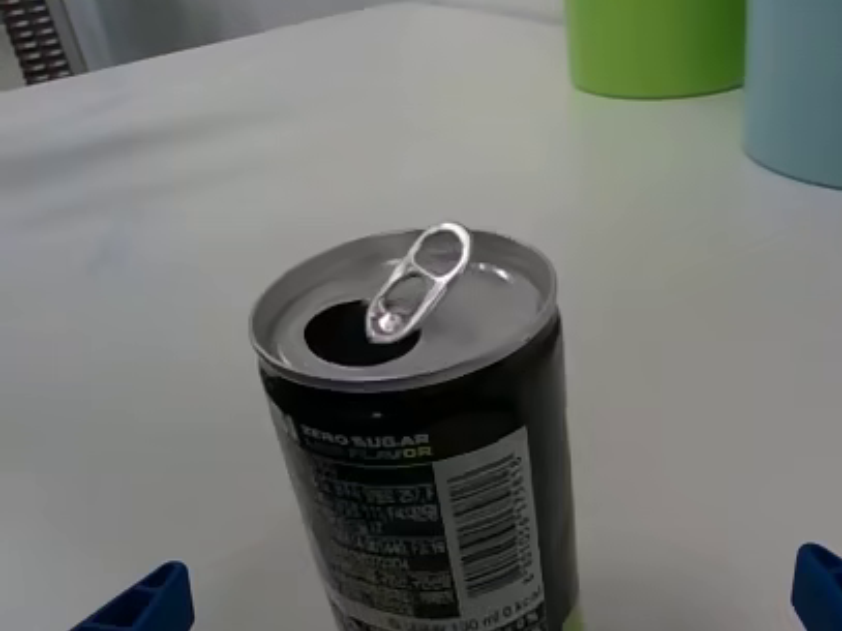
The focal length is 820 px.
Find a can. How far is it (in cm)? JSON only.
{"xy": [425, 445], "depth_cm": 12.2}
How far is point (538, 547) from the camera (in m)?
0.143
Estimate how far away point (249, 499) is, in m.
0.252
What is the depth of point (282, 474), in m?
0.262
